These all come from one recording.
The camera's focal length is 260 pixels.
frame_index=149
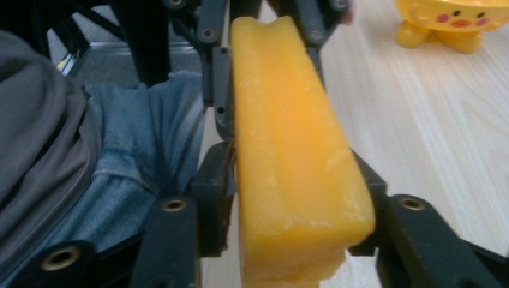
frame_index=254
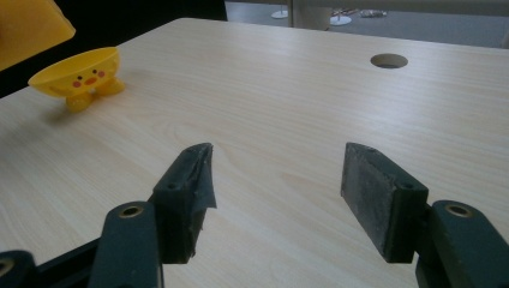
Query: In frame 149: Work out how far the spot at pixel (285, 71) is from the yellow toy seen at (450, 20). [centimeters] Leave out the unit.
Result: 26
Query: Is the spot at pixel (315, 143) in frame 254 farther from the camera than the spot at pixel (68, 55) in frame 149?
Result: No
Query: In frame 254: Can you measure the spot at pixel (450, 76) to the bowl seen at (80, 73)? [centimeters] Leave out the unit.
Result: 49
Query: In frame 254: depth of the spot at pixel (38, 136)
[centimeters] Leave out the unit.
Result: 35
